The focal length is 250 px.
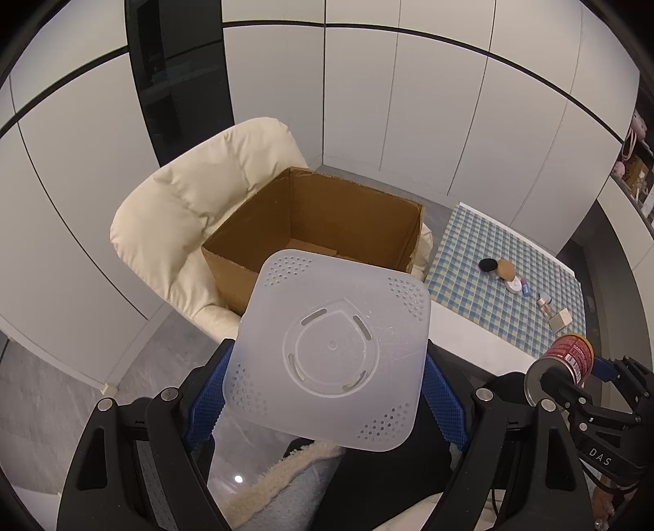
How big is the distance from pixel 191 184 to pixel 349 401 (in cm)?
50.1

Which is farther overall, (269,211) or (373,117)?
(373,117)

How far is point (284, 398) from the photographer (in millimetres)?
92

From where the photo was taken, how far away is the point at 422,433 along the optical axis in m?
0.299

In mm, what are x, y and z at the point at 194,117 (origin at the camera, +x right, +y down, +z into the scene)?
(-468, -571, 678)

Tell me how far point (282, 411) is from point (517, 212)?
1.667 m

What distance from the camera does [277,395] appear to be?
0.302 ft

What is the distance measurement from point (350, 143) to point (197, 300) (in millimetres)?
1443

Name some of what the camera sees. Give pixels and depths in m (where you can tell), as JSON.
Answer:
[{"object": "red can", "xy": [566, 360]}, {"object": "translucent white plastic container", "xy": [333, 351], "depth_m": 0.098}, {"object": "cream armchair", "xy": [192, 204], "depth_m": 0.444}]

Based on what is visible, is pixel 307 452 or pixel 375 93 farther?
pixel 375 93

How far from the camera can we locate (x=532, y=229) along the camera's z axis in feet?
3.849

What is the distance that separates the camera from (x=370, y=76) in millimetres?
1058

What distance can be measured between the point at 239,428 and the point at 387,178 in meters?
1.592

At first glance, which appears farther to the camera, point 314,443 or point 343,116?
point 343,116

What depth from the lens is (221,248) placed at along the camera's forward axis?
0.395m

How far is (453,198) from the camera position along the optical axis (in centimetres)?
137.7

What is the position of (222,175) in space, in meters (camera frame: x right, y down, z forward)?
(-0.224, -0.221, 0.482)

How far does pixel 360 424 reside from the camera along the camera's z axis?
8.8cm
